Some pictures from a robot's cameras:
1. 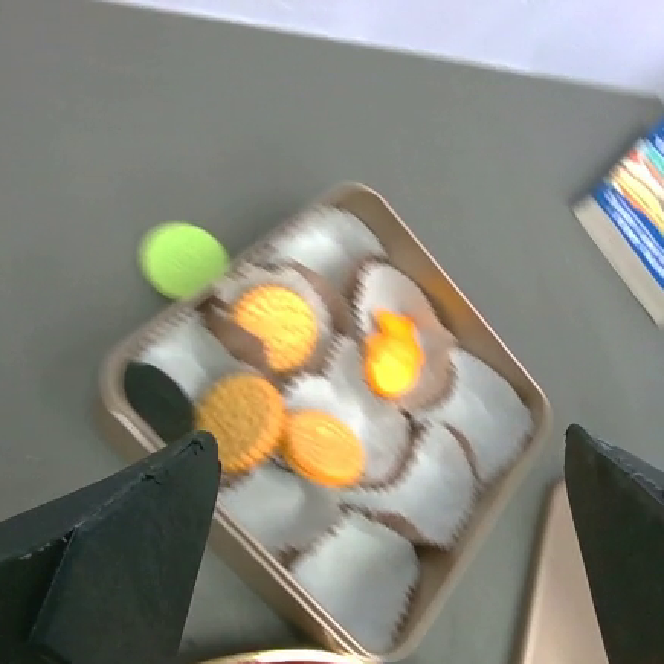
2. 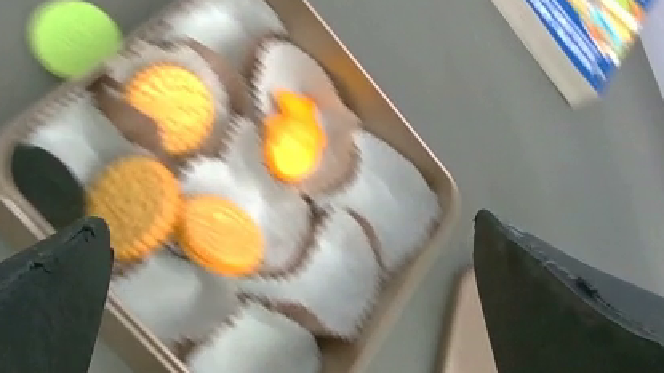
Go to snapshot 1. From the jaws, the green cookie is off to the left as seen in the photo.
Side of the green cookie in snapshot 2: left.
